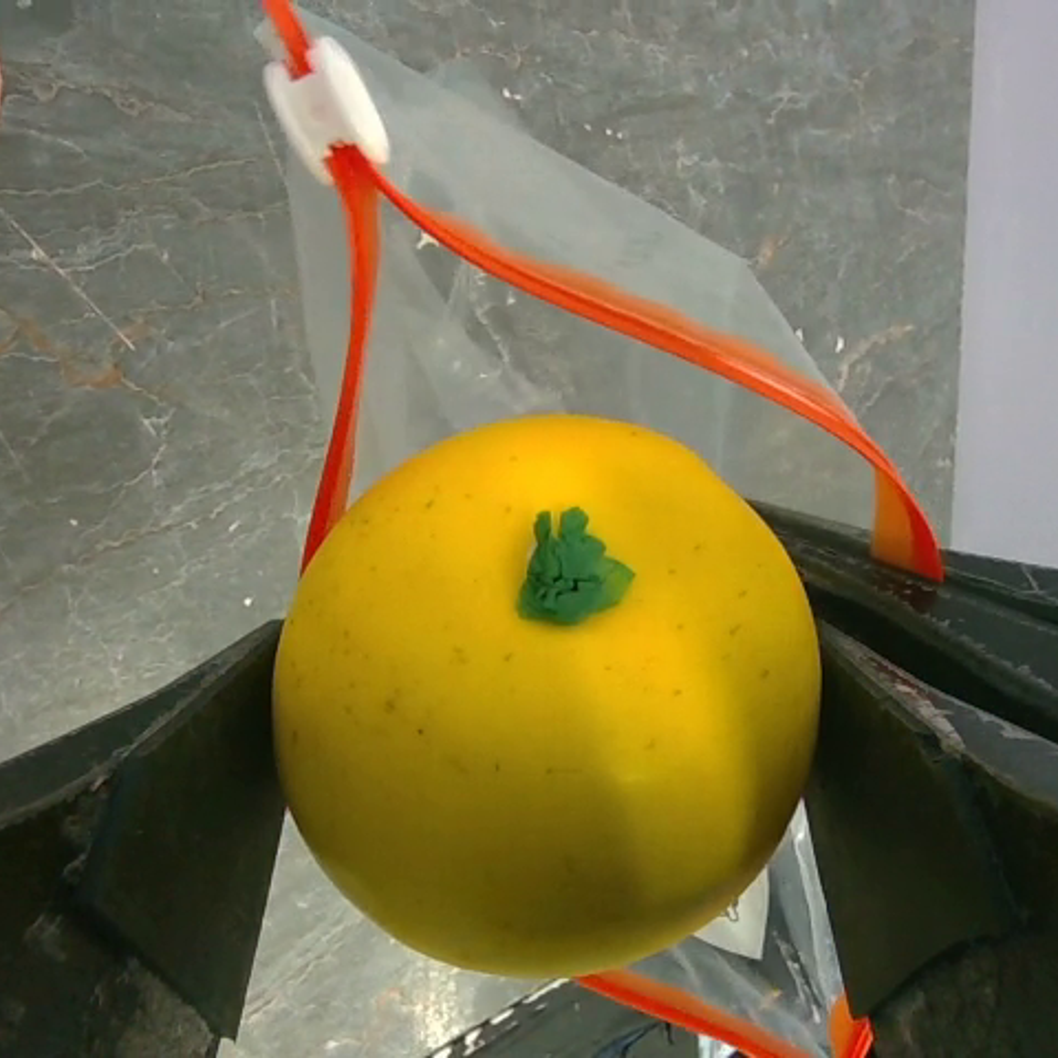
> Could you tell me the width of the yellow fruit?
70 millimeters.
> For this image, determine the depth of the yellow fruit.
93 millimeters.
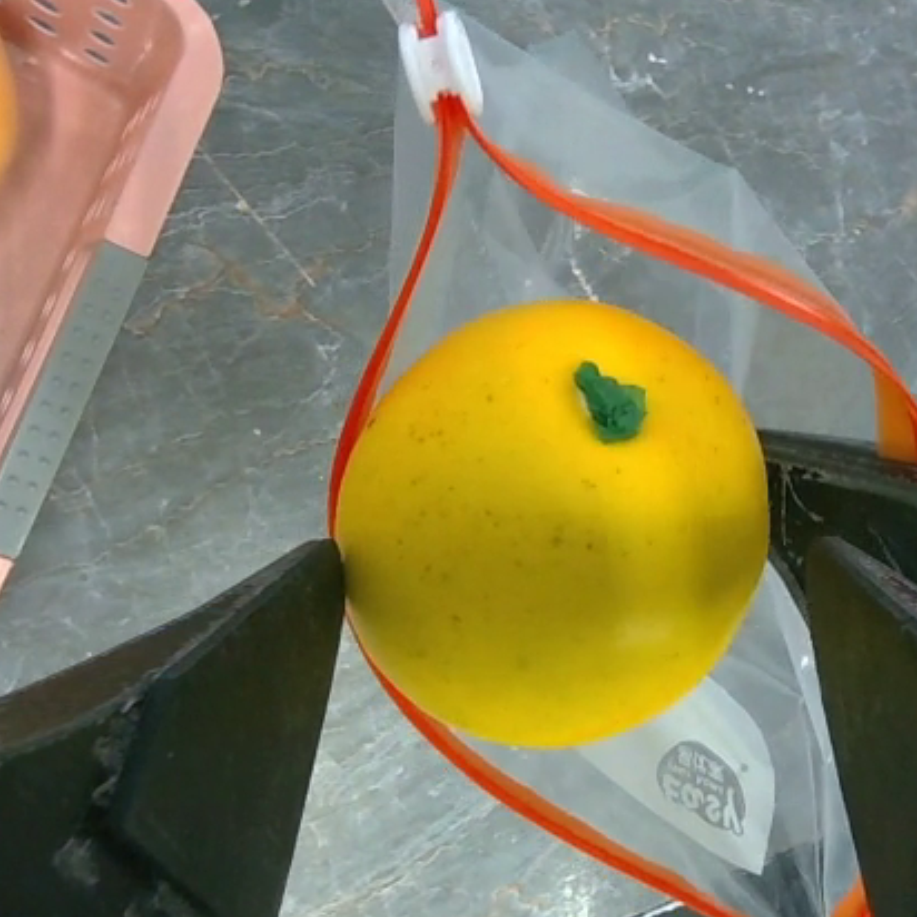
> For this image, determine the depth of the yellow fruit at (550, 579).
130 millimeters.
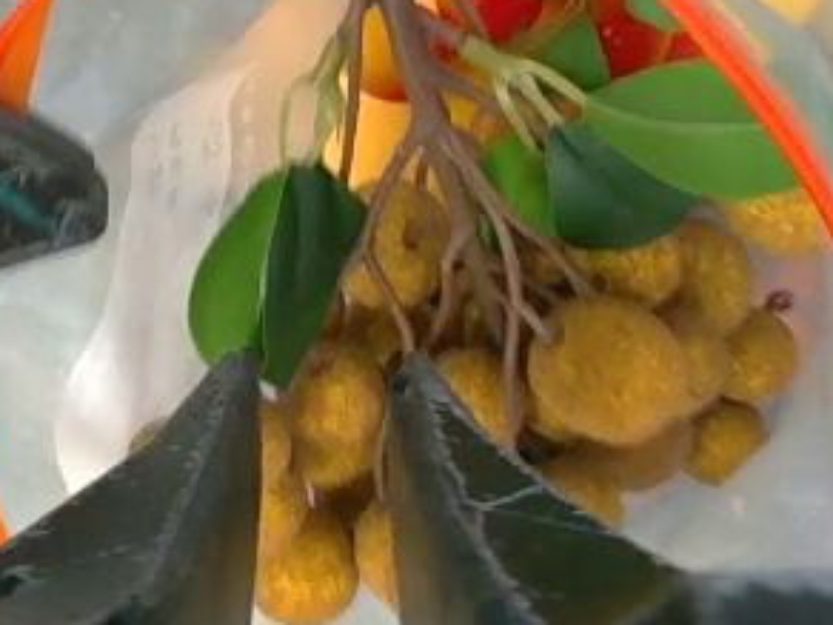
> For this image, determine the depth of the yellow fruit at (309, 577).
228 millimeters.
